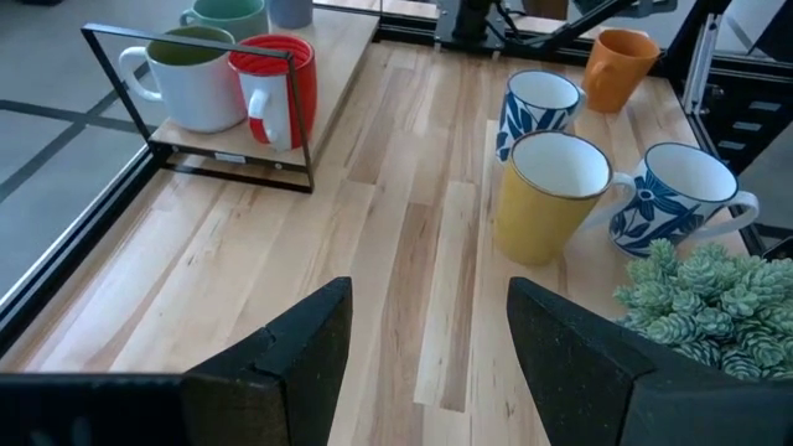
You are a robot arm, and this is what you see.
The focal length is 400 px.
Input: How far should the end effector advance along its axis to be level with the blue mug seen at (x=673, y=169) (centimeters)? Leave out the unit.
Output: 31.5
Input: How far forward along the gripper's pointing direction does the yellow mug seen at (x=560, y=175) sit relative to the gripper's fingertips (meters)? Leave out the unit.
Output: 0.292
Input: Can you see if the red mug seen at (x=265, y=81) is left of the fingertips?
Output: yep
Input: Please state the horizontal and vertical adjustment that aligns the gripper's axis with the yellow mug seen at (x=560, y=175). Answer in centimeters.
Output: right by 14.8, down by 3.2
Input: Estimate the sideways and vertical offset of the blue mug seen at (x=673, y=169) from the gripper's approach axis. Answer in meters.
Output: right by 0.275, down by 0.030
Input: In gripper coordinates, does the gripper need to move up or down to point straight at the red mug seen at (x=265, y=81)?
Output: up
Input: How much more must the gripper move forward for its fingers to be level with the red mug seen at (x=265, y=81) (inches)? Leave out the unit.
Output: 12.2
